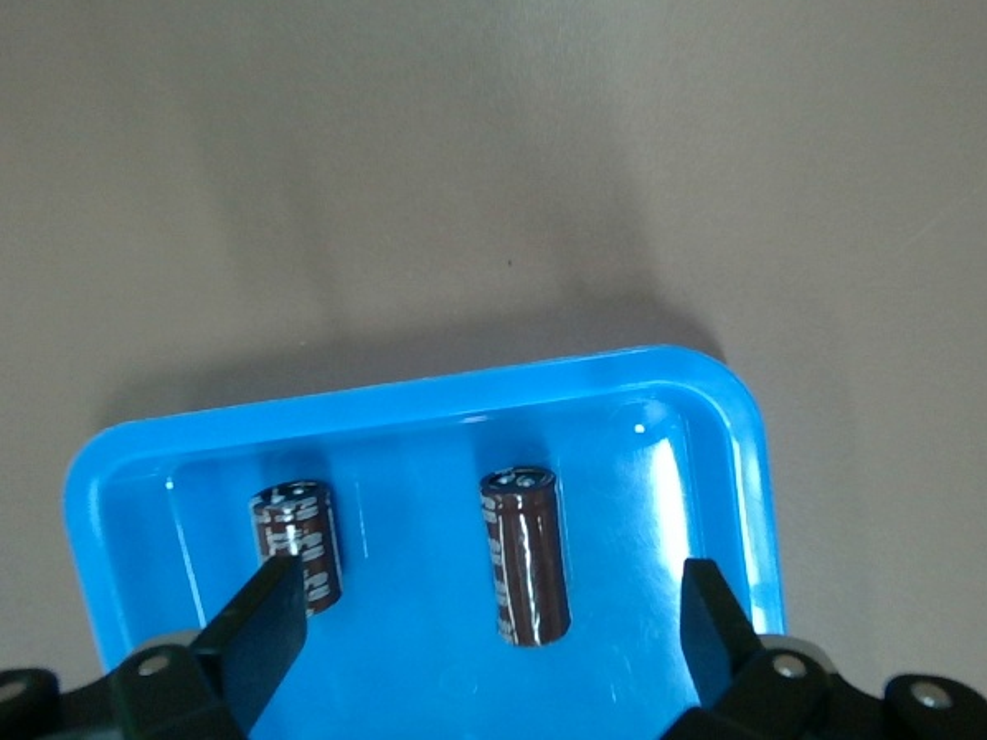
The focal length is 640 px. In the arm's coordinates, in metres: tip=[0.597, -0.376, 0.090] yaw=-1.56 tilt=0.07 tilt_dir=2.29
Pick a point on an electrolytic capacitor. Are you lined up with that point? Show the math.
Electrolytic capacitor: at (525, 554)
Going straight down, the gripper lands at: (515, 499)
Offset right in the image ≈ 0.003 m
Offset up in the image ≈ -0.022 m
Image right, in the arm's axes = (cos(yaw), sin(yaw)) = (cos(-1.56), sin(-1.56)) = (0.011, -1.000)
Image up, in the arm's axes = (-sin(yaw), cos(yaw)) = (1.000, 0.011)
Move = offset right * image right + offset up * image up = 0.003 * (0.011, -1.000) + (-0.022) * (1.000, 0.011) = (-0.022, -0.003) m
Goal = tip + move = (0.597, -0.376) + (-0.022, -0.003) = (0.575, -0.379) m
Distance to move = sqrt((-0.022)^2 + (-0.003)^2) = 0.022 m
Lined up (within 0.02 m)? 0.022 >= 0.02, so no
